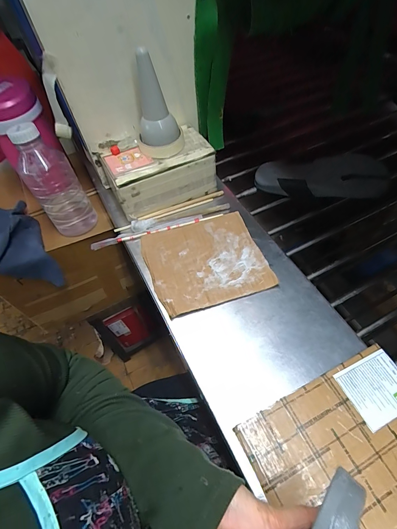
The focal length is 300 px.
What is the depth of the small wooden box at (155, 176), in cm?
57.0
